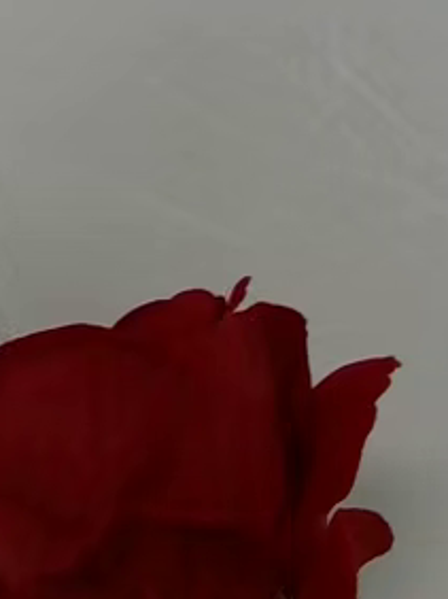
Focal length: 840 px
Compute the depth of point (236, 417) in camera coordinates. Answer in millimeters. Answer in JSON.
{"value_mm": 128}
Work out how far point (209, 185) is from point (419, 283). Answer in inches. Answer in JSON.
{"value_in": 2.3}
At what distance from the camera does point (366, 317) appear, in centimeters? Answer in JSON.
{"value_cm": 21.5}
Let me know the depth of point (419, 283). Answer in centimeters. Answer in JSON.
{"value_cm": 22.2}
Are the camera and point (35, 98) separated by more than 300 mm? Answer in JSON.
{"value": false}
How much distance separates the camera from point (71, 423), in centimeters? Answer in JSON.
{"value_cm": 12.6}
